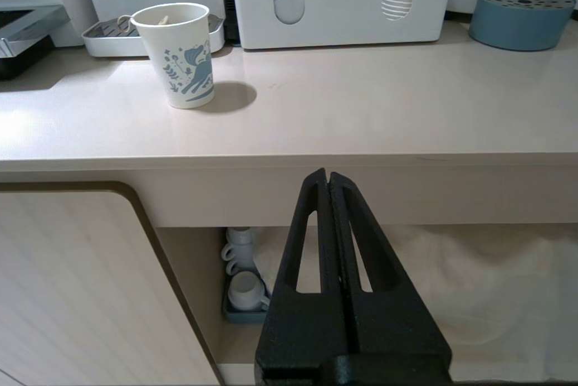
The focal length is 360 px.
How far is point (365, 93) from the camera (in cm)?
41.7
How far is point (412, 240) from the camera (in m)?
0.629
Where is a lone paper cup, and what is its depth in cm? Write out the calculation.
Position in the image: (180, 54)
Opposite edges: (153, 66), (209, 39)
Apparent size = √((209 - 153)² + (66 - 39)²) = 62 px
Physical size ≈ 6.2 cm
Depth = focal length · physical size / apparent size = 360 · 6.2 / 62 = 36.0 cm
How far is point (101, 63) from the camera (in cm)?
49.9
